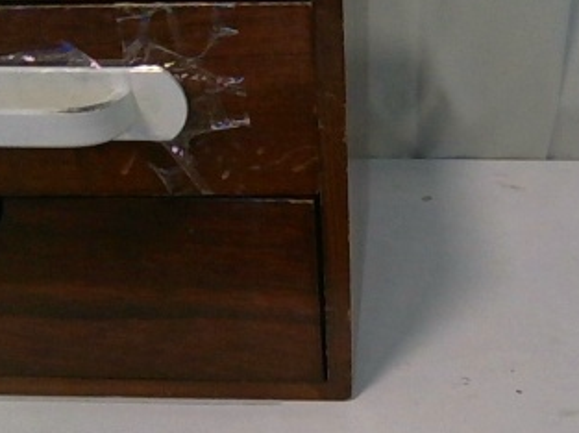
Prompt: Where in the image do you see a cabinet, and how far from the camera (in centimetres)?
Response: 49,289, 36.3 centimeters

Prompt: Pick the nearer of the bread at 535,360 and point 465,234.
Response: I'd need a view that shows the bread, and this one doesn't.

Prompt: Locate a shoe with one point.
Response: I don't see a shoe.

